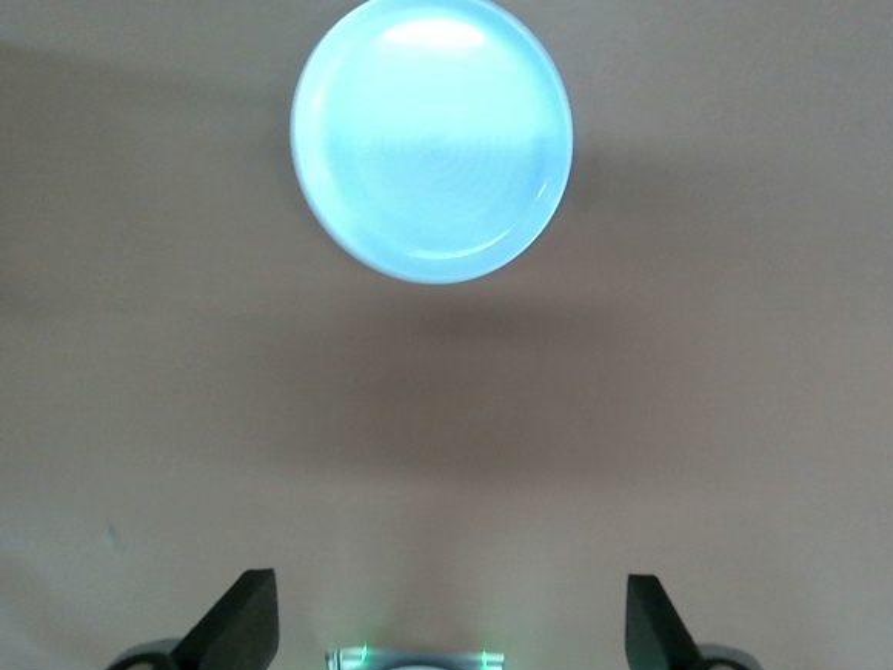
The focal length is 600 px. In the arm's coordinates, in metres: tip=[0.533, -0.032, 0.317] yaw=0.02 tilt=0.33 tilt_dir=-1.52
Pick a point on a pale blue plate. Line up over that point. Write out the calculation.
Pale blue plate: at (433, 139)
Spot straight below the gripper: (472, 271)
Gap right in the picture ≈ -0.024 m
Gap up in the picture ≈ 0.093 m
Picture right, in the arm's axes = (cos(yaw), sin(yaw)) = (cos(0.02), sin(0.02)) = (1.000, 0.020)
Picture up, in the arm's axes = (-sin(yaw), cos(yaw)) = (-0.020, 1.000)
Move = gap right × picture right + gap up × picture up = -0.024 × (1.000, 0.020) + 0.093 × (-0.020, 1.000) = (-0.026, 0.093) m
Target = tip + move = (0.533, -0.032) + (-0.026, 0.093) = (0.507, 0.061) m
Distance to move = √((-0.026)² + 0.093²) = 0.097 m
Lined up before the move (within 0.02 m)? 0.097 ≥ 0.02, so no
